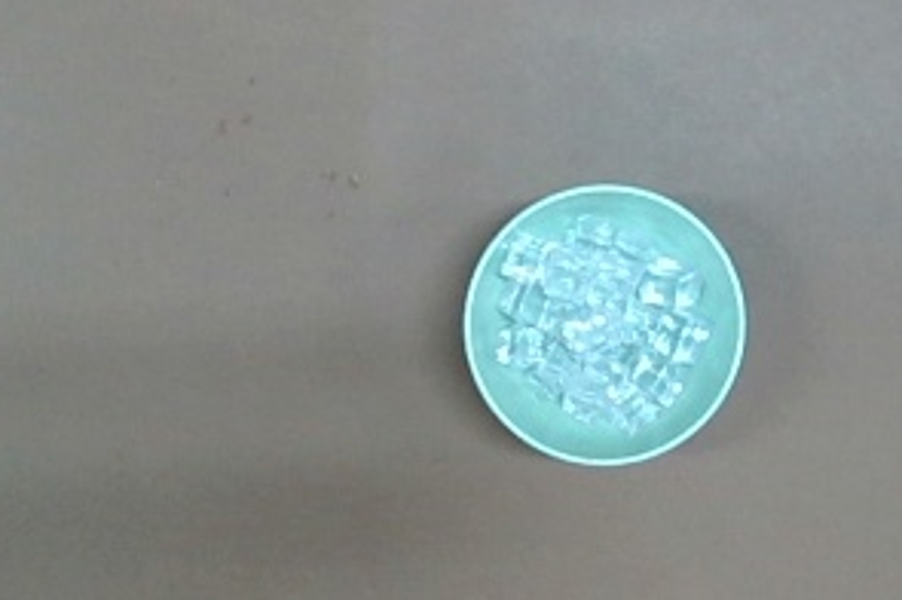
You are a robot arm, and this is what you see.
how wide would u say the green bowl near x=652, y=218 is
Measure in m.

0.135 m

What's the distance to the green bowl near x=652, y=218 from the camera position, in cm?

58.5 cm

